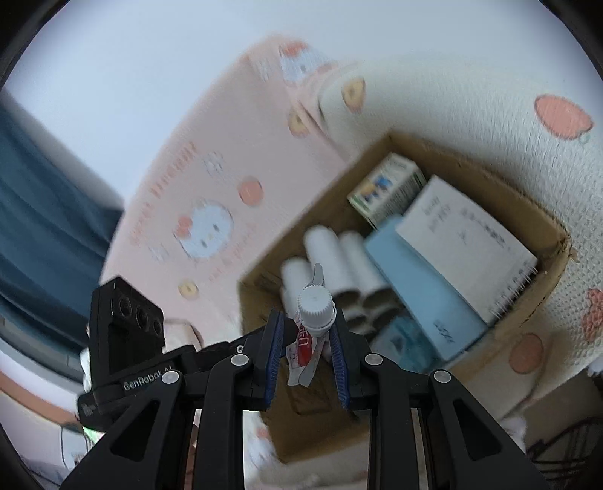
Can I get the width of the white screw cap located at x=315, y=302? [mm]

16mm

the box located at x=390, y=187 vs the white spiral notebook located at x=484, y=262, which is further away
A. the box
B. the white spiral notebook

A.

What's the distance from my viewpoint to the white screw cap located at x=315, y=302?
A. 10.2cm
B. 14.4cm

A.

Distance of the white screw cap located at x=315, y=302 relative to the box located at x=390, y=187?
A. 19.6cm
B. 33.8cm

A.

